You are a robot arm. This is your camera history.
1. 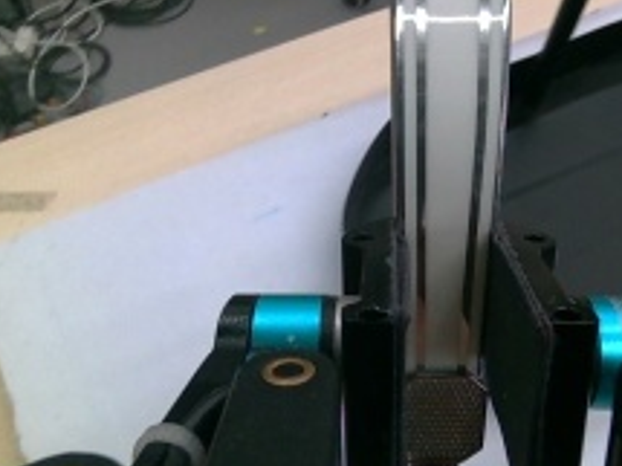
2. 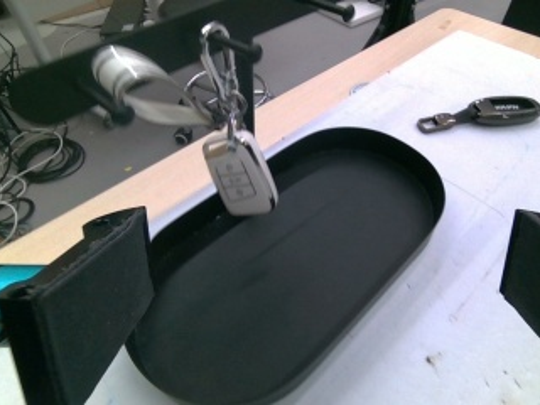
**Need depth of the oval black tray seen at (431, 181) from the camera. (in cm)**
33.6 cm

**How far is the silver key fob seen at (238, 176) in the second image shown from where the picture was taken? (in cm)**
24.8 cm

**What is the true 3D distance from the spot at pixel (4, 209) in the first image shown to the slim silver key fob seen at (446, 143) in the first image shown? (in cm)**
33.0 cm

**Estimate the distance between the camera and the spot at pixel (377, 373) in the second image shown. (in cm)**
24.6 cm

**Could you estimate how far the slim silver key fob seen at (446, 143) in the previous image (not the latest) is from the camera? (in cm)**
8.9 cm

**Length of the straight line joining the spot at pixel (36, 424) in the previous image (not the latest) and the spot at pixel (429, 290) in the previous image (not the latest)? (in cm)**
23.3 cm

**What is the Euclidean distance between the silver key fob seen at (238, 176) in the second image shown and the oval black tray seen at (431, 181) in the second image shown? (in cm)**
19.4 cm

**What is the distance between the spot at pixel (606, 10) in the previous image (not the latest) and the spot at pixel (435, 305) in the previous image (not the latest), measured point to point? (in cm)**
38.3 cm

